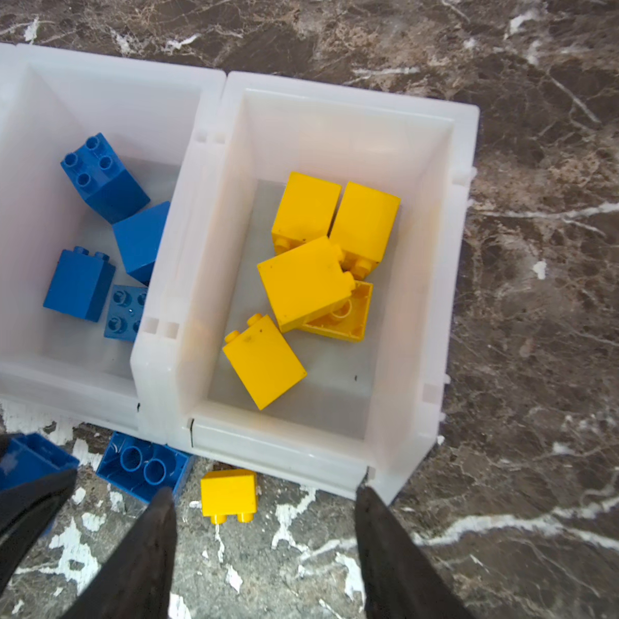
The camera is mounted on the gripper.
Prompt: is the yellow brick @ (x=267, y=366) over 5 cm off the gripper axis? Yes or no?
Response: No.

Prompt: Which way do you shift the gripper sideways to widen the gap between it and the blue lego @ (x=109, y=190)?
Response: Right.

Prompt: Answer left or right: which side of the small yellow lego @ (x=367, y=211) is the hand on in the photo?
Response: Left.

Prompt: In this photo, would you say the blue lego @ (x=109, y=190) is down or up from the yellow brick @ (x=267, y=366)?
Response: Up.

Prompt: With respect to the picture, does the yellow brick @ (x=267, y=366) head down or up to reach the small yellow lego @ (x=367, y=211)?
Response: Up.

